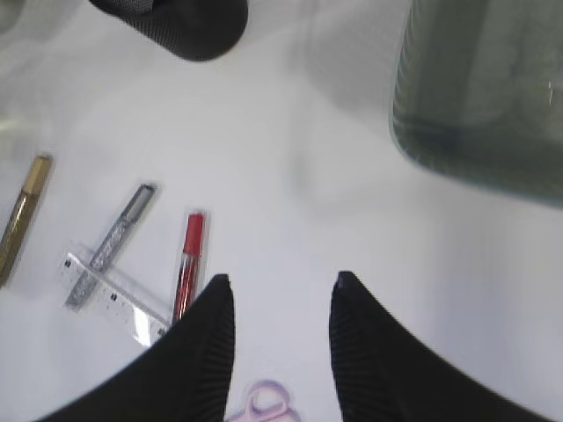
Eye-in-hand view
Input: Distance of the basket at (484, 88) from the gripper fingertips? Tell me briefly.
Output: 25.9 centimetres in a straight line.
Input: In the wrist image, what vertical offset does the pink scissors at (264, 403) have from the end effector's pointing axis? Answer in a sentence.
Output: I'd say 22.5 centimetres down.
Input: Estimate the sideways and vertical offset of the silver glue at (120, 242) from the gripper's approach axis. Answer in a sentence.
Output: The alignment correction needed for the silver glue at (120, 242) in the gripper frame is 13.0 centimetres to the left and 11.4 centimetres down.
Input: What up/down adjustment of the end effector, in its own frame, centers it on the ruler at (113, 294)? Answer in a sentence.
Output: You need 16.0 centimetres down.
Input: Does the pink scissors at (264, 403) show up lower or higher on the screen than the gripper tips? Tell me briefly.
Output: The pink scissors at (264, 403) is lower in the shot.
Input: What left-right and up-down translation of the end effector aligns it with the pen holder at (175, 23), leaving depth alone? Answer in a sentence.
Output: Jog 6.4 centimetres to the left and 5.8 centimetres up.
